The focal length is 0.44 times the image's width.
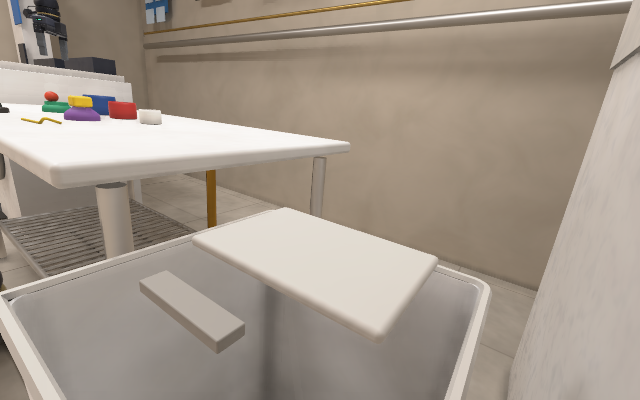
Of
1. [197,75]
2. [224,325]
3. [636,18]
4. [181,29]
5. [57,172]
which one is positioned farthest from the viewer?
[197,75]

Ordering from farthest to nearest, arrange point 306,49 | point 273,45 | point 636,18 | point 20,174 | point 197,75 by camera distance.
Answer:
point 197,75
point 273,45
point 306,49
point 20,174
point 636,18

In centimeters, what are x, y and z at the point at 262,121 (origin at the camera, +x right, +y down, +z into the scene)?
(-53.0, -72.3, 271.8)

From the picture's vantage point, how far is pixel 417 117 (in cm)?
191.9

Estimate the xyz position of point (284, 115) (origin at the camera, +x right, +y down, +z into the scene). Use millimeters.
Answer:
(-308, -732, 2555)

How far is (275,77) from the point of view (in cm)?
253.2

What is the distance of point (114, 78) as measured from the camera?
1995 mm

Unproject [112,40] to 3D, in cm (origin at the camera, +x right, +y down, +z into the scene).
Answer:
(-235.4, -180.9, 334.6)

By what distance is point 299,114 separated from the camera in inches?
96.87

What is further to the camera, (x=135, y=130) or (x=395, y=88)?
(x=395, y=88)

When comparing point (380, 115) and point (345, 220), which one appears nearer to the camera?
point (380, 115)

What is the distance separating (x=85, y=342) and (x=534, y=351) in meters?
1.024

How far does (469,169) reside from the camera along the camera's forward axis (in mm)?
1801

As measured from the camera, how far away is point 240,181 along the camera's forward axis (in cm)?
306.0

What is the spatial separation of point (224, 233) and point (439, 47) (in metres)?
1.839

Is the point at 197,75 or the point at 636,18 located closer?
the point at 636,18

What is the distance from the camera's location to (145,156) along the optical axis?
51.5cm

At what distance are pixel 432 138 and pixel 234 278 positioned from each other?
64.80 inches

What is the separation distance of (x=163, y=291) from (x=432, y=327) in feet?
1.443

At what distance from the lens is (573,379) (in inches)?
18.44

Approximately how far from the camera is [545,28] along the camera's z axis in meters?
1.480

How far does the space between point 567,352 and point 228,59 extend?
10.161ft

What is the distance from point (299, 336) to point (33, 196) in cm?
201.9
